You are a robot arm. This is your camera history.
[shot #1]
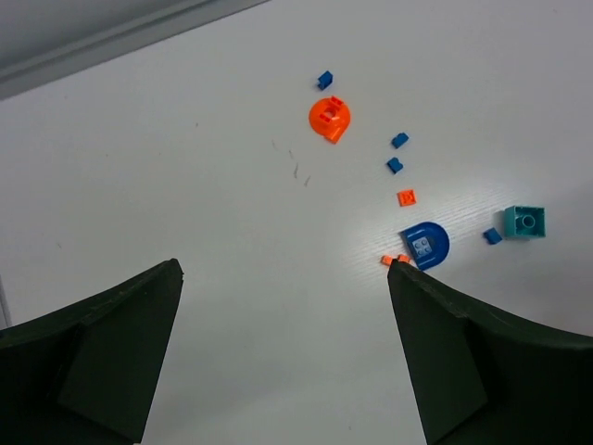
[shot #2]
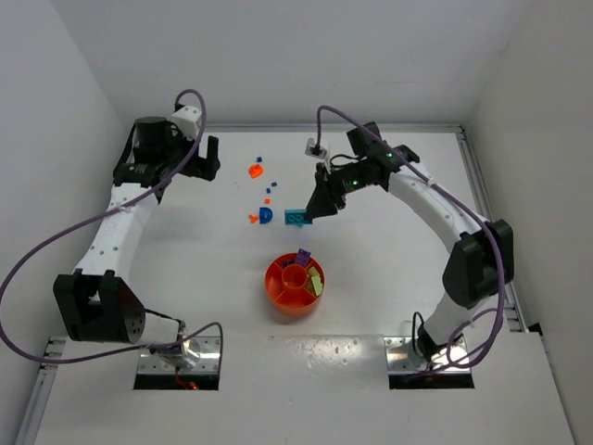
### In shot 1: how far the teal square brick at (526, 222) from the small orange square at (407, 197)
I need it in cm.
12.6

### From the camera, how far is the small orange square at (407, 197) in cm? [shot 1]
39.8

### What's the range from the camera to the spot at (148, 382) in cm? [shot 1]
11.7

